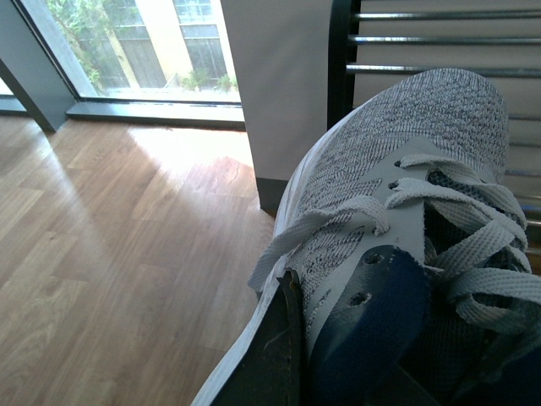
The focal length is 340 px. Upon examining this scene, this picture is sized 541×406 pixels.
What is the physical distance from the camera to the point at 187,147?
1.107 m

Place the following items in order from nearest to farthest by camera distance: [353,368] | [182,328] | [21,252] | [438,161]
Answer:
1. [353,368]
2. [438,161]
3. [182,328]
4. [21,252]

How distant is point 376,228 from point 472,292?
0.028 metres

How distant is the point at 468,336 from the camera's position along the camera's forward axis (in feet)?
0.283

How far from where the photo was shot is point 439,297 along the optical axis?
8.6 cm

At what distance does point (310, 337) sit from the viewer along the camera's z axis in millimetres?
73

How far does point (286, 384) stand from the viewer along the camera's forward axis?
6.0cm

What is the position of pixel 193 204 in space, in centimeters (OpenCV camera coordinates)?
(-21.3, -1.0, 93.3)

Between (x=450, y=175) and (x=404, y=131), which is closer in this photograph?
(x=450, y=175)

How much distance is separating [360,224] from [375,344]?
1.34 inches

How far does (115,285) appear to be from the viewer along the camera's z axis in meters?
0.789

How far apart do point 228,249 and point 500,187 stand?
738 mm

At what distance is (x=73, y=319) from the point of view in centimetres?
74.3

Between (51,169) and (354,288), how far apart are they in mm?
1289

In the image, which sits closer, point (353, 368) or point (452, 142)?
point (353, 368)

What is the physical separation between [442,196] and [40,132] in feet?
4.966

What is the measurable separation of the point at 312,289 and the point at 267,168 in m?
0.638

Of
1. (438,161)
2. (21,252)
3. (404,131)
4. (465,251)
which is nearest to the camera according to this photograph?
(465,251)

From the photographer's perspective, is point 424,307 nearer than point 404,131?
Yes

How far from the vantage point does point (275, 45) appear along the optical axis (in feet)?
1.620

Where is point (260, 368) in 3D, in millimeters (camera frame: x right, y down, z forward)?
(-2, 30, 62)

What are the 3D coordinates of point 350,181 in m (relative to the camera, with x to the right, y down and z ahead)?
(0.028, -0.009, 0.117)

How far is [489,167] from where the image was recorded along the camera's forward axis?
0.134 m
